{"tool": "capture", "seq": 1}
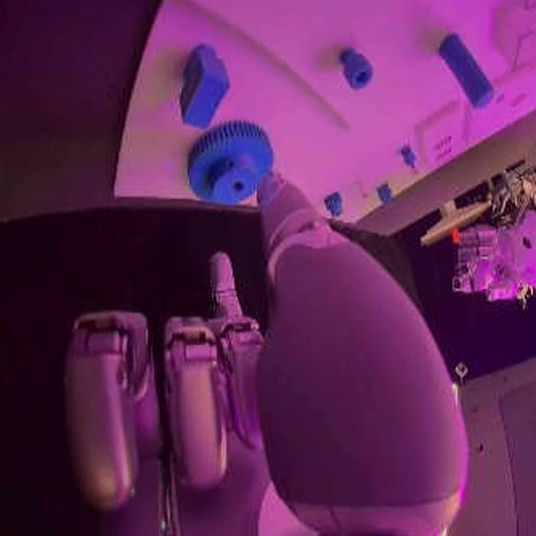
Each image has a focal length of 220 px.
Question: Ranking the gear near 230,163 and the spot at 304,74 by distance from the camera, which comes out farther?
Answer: the gear near 230,163

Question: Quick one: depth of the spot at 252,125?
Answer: ~125 millimetres

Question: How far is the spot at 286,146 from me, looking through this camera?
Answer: ~158 millimetres

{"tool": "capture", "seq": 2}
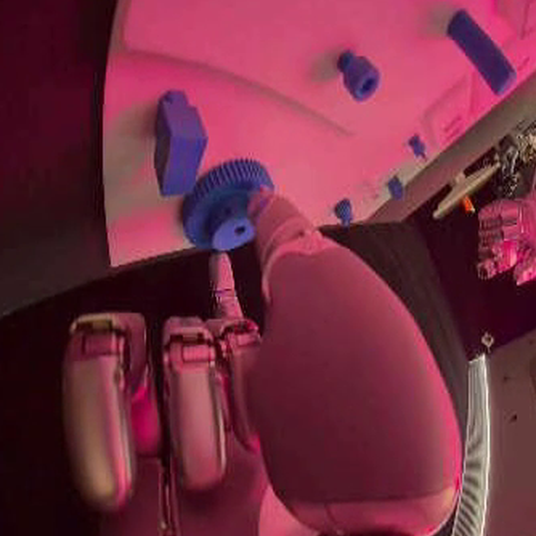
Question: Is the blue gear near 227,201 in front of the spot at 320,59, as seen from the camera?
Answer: no

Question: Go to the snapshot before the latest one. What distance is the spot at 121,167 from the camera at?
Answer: ~110 millimetres

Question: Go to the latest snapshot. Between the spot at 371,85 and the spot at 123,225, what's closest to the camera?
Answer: the spot at 371,85

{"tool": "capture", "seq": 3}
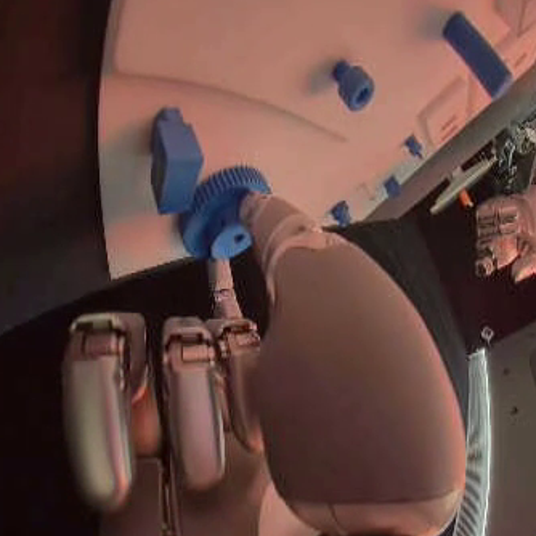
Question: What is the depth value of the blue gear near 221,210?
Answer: ~117 millimetres

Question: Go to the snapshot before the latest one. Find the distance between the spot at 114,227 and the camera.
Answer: ~98 millimetres

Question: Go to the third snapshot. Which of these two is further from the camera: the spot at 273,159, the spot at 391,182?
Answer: the spot at 391,182

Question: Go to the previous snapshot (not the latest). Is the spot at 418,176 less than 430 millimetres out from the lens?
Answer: yes

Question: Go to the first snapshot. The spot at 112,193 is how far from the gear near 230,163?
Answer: ~84 millimetres

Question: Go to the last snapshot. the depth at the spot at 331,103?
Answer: ~88 millimetres

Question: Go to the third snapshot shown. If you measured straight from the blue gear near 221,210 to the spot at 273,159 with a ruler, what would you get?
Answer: ~39 millimetres

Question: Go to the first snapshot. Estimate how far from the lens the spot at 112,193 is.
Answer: ~127 millimetres

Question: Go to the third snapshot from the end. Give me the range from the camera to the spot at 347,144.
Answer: ~178 millimetres

